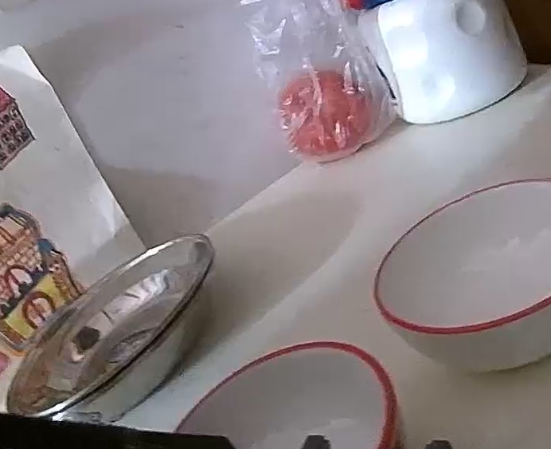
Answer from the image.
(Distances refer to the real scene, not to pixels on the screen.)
Pixel (172, 360) lies at a distance from pixel (408, 80) of about 0.248 m.
The camera sees pixel (459, 433) at a depth of 0.175 m.
Looking at pixel (238, 384) and pixel (19, 3), the one further back is pixel (19, 3).
Measured from the camera, the closer of pixel (172, 360) and pixel (113, 70) is pixel (172, 360).
Pixel (87, 21) lies at roughly 0.421 m from the camera.
Pixel (408, 80) appears at a camera distance of 0.403 m.
